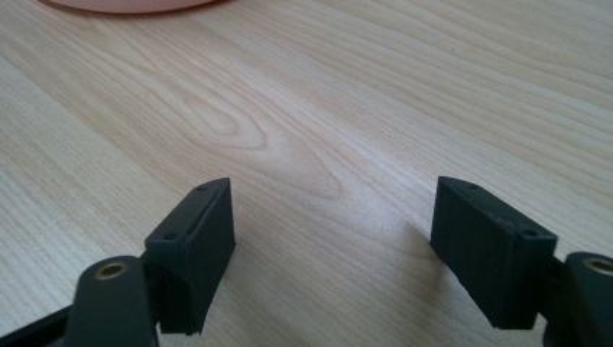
Point (138,130) is at a depth of five inches.
The depth of point (25,68) is six inches.
Point (366,324) lies at roughly four inches from the camera.
